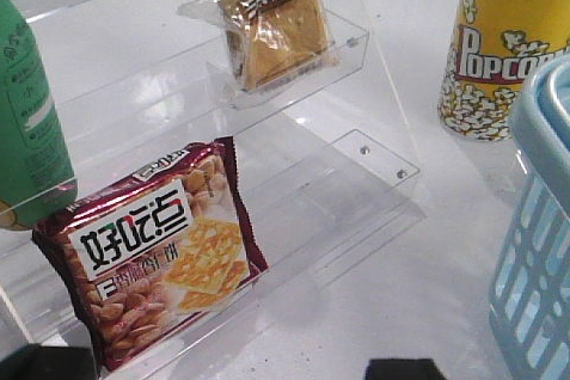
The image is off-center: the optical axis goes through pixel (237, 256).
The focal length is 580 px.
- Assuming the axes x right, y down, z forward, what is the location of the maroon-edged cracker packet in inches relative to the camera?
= (-2.2, -0.1, 15.0)
